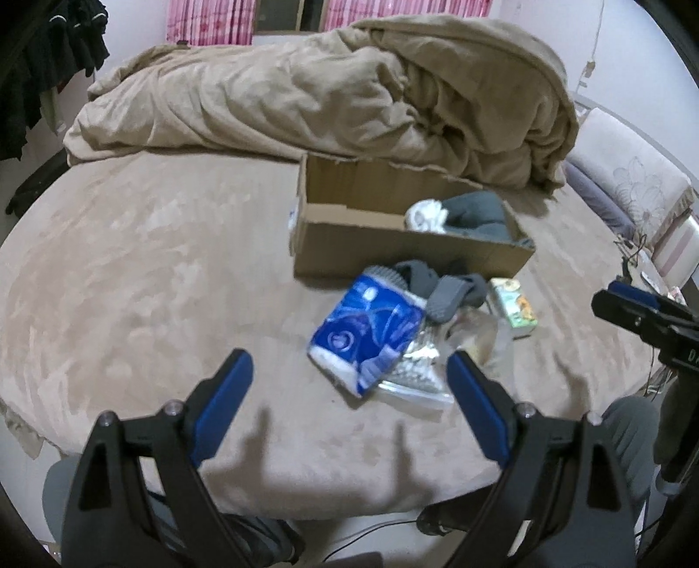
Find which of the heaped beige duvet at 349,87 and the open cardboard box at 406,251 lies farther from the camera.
The farther one is the heaped beige duvet.
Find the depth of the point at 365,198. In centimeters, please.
30.7 centimeters, roughly.
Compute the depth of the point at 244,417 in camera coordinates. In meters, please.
I'd say 0.156 meters.
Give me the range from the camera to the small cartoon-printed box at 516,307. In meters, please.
I'd estimate 0.232 meters.
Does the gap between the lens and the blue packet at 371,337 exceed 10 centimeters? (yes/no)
yes
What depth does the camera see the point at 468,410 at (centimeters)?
8.4 centimeters.
